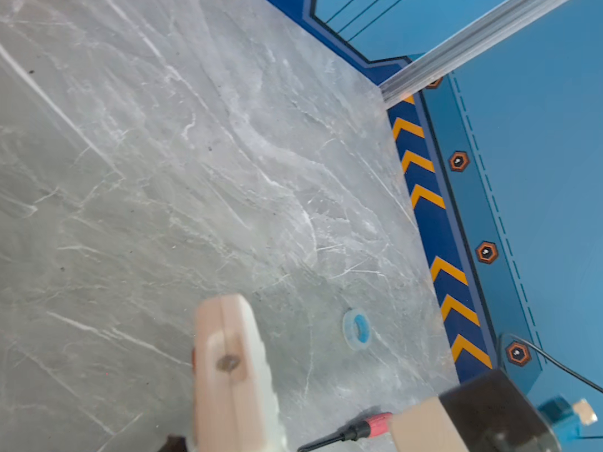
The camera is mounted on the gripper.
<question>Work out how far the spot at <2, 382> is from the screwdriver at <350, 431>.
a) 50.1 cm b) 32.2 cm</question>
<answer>b) 32.2 cm</answer>
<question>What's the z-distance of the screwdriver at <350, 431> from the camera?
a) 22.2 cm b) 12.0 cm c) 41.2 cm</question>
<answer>c) 41.2 cm</answer>
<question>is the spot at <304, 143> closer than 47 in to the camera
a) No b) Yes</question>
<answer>b) Yes</answer>
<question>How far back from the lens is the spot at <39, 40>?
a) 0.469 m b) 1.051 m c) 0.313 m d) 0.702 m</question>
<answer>c) 0.313 m</answer>
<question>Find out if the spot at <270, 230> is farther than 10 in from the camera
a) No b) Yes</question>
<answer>b) Yes</answer>
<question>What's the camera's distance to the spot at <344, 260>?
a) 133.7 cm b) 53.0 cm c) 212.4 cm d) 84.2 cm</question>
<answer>b) 53.0 cm</answer>
